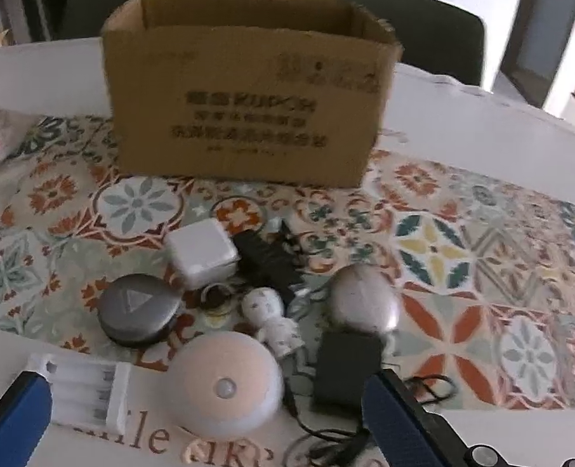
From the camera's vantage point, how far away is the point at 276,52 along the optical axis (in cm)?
27.4

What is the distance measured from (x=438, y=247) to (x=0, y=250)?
40.2 cm

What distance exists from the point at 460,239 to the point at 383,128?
18.5cm

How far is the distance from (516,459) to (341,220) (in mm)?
257

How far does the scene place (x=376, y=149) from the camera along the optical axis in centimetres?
44.4

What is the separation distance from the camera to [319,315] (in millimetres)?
287

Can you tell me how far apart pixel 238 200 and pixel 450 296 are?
0.684 ft

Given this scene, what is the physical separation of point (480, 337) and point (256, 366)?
0.20 meters

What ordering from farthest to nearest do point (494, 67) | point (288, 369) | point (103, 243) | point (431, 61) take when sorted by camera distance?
point (494, 67) → point (431, 61) → point (103, 243) → point (288, 369)

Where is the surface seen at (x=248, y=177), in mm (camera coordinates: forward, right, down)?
(368, -36, -53)

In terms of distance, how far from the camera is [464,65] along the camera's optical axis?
2.502 feet

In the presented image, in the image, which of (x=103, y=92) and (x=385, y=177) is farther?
(x=103, y=92)

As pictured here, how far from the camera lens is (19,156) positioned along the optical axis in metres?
0.37

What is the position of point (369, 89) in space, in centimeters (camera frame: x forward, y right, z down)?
(30.0, 7.0, -11.6)

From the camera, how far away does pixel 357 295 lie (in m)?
0.27

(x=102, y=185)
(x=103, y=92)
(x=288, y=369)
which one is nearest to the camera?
(x=288, y=369)

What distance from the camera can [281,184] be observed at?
1.247ft

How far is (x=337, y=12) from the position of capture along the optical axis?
378 millimetres

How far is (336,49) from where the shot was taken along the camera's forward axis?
27.4cm

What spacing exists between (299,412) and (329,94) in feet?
0.78

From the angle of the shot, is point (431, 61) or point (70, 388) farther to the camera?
point (431, 61)

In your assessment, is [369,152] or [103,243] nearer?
[103,243]

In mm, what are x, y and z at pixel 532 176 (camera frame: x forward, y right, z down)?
(480, 357, -87)
